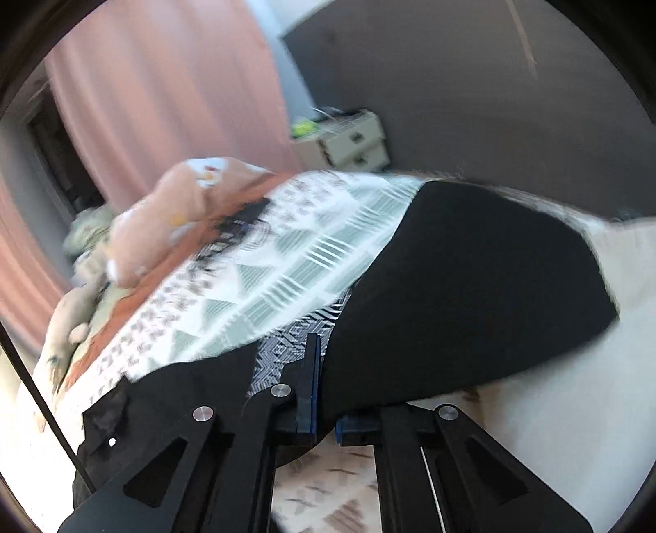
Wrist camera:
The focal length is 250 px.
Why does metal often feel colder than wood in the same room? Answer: Metal conducts heat away from your skin faster than wood does.
How much greater is the camera distance to the spot at pixel x=216, y=413 than to the spot at pixel x=418, y=468? Answer in inches. A rough figure will do. Answer: roughly 1 inch
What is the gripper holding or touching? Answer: A piece of black cloth
i need the depth for the small white cabinet at x=353, y=144
Answer in inches. A rough figure will do. Answer: roughly 47 inches
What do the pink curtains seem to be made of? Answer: Fabric
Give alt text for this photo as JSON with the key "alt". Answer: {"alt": "A gripper at a black cloth above a bed with patterned bedding, with soft toys and pink curtains behind"}
